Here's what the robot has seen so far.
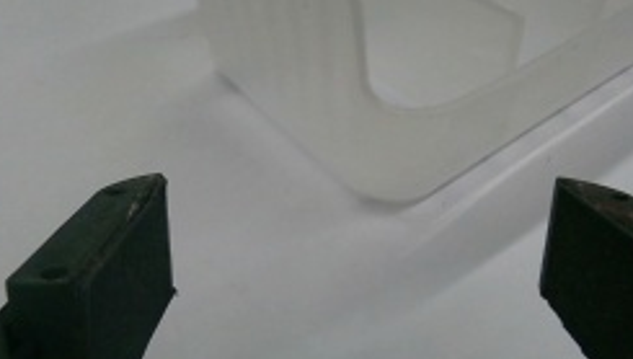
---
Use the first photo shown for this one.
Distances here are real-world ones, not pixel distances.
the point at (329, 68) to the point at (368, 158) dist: 1.3 inches
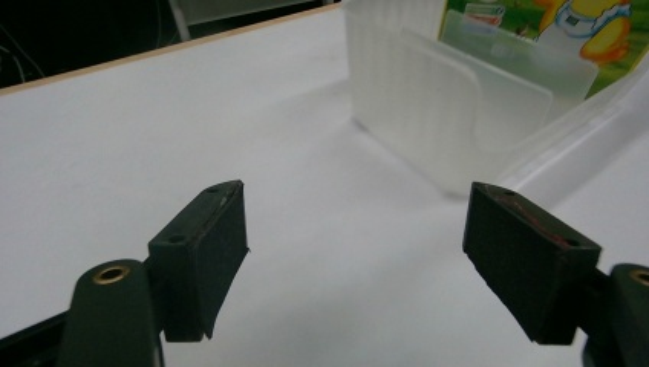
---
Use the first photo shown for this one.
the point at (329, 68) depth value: 6.9 inches
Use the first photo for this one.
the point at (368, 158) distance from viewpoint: 7.5 inches
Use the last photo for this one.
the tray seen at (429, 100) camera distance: 7.5 inches
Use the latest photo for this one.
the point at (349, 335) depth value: 6.5 inches
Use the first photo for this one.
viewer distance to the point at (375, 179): 7.8 inches
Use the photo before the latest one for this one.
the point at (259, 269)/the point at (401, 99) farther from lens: the point at (401, 99)
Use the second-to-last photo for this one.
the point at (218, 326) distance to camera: 6.9 inches
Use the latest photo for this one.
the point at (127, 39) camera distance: 54.6 inches
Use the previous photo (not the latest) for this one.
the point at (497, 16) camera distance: 7.5 inches
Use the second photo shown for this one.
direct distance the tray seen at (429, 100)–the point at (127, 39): 62.8 inches
